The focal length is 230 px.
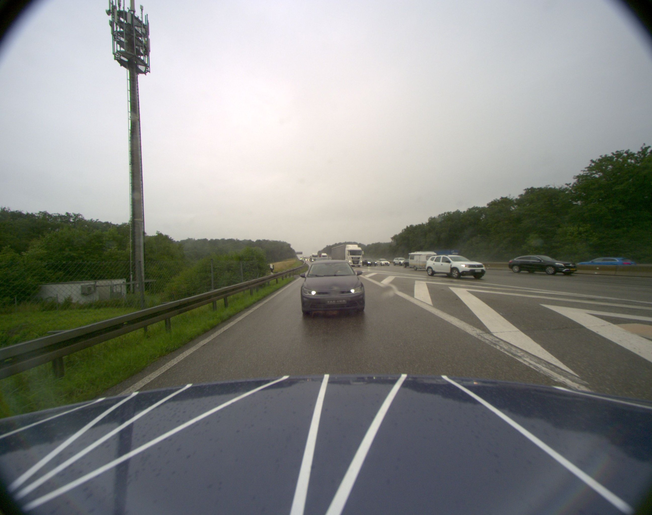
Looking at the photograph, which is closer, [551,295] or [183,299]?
[551,295]

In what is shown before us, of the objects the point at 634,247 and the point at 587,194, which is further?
the point at 587,194

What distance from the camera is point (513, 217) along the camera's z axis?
230ft

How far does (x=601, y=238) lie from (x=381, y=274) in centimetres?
6379

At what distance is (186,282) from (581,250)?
7618 cm

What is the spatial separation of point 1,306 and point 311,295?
37145 millimetres

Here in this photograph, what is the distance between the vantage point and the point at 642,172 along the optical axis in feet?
146

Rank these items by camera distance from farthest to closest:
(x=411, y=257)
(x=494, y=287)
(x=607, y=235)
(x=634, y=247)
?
(x=607, y=235) → (x=634, y=247) → (x=411, y=257) → (x=494, y=287)

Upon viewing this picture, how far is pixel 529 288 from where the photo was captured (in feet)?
34.2

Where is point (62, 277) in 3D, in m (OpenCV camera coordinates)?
(-35.13, 2.27, 30.31)

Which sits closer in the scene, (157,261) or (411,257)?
(411,257)

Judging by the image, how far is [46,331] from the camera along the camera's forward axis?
17.7m

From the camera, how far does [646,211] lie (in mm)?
47949

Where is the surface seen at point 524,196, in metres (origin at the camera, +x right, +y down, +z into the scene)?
(64.59, -20.93, 74.93)

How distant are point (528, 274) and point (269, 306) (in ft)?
80.2

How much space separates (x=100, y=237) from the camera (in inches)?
1425

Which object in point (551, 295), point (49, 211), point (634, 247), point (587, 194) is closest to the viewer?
point (551, 295)

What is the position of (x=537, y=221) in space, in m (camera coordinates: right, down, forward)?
(60.89, -10.97, 66.16)

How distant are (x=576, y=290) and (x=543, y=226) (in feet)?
239

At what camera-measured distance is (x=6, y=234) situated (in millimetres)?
48638

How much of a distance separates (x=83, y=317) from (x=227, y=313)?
24.4 meters

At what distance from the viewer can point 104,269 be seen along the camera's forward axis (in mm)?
34646

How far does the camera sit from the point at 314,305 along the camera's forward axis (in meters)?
5.59
